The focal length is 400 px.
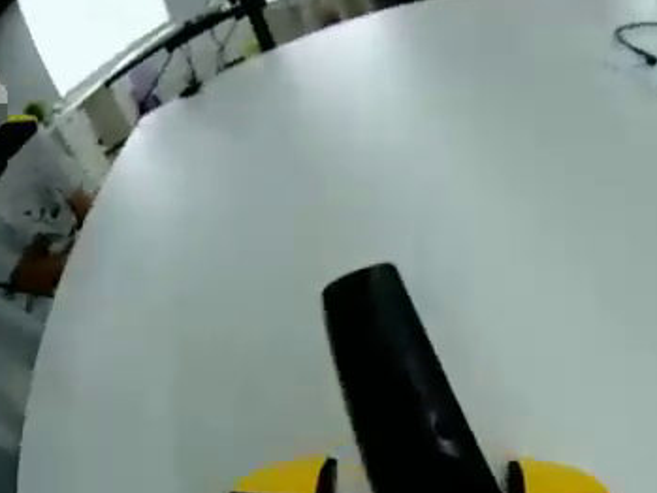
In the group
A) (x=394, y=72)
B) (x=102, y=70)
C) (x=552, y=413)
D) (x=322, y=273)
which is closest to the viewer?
(x=552, y=413)

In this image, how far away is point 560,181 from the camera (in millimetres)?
195

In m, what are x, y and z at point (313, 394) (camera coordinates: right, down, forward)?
(-0.008, 0.063, 0.163)

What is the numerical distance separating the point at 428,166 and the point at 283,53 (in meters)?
0.474

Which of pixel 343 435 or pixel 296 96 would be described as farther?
pixel 296 96

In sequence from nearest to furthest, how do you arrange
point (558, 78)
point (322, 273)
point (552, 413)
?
point (552, 413) < point (322, 273) < point (558, 78)

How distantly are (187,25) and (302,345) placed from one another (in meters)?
0.701

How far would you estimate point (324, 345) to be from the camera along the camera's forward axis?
0.178m

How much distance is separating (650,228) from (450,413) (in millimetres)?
139

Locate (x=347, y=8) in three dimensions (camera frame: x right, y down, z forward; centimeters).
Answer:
(4.6, -160.0, 234.2)

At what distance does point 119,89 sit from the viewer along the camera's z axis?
129.02 inches

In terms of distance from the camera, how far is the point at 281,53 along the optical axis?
0.609 meters

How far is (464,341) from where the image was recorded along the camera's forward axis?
15.3cm

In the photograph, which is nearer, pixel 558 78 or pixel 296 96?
pixel 558 78

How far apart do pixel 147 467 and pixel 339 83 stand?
38.3 centimetres

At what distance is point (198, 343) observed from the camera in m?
0.211

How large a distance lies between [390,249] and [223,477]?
0.456 ft

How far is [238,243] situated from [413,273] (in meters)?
0.125

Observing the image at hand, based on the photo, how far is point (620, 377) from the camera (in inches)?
4.47

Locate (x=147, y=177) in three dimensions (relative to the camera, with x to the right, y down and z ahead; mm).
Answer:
(-210, -79, 420)

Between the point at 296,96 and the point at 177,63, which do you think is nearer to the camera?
the point at 296,96

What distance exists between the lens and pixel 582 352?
0.127 m

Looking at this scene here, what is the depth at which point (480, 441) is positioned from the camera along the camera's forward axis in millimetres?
122
